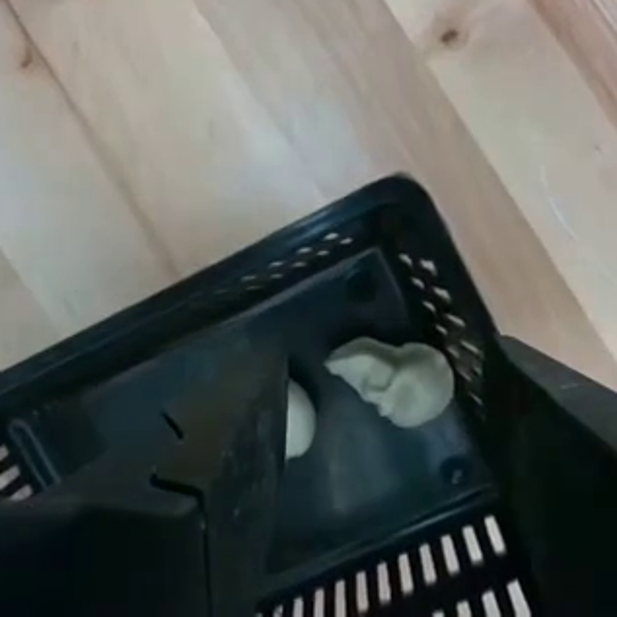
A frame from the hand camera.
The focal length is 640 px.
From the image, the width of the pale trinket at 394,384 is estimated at 2 cm.
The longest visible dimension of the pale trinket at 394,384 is 3 cm.
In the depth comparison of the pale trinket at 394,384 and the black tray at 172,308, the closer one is the black tray.
